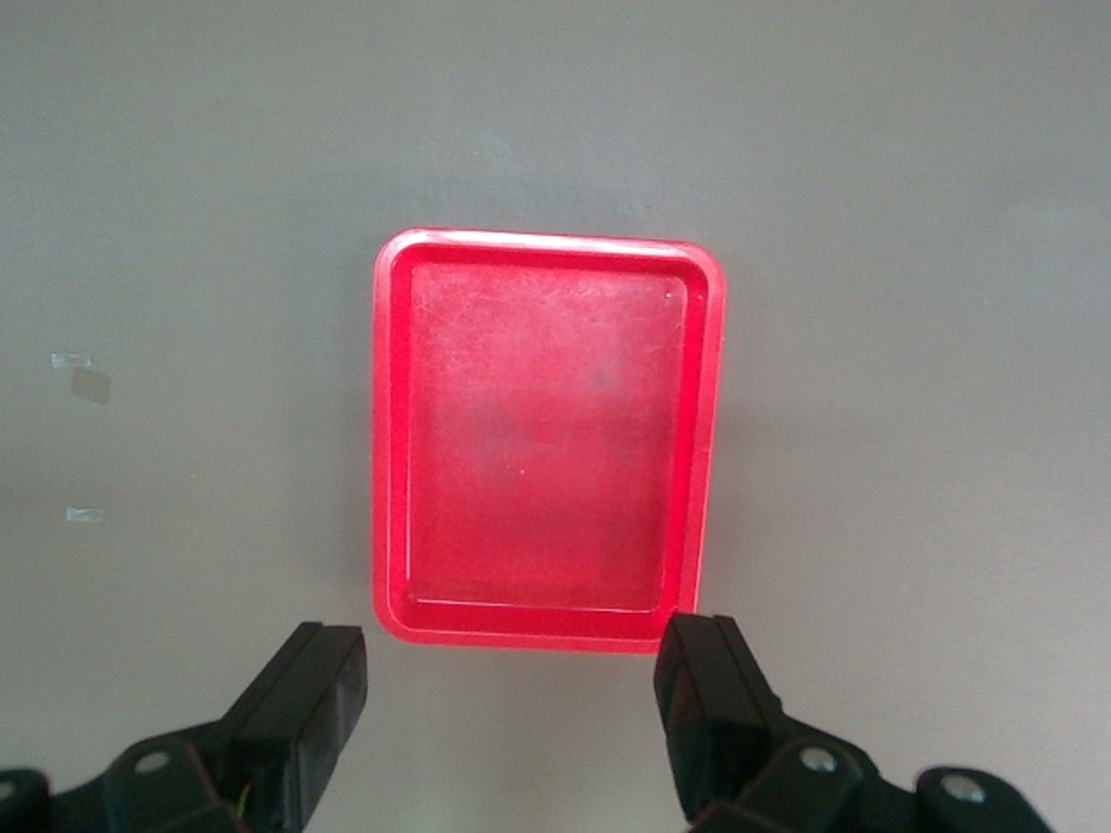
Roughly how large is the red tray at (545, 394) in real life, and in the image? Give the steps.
Real size ≈ 33.0 cm
Opposite edges: (529, 647), (552, 236)
Size in the image = sqrt((552 - 529)^2 + (647 - 236)^2) = 412 px
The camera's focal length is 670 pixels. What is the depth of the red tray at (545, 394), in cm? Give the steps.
Depth = focal length * real size / size in the image = 670 * 33.0 / 412 = 53.7 cm
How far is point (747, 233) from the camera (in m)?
0.52
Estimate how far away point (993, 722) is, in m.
0.60
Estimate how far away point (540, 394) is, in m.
0.54
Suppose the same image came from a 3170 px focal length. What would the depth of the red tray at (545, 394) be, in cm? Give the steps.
Depth = focal length * real size / size in the image = 3170 * 33.0 / 412 = 253.9 cm
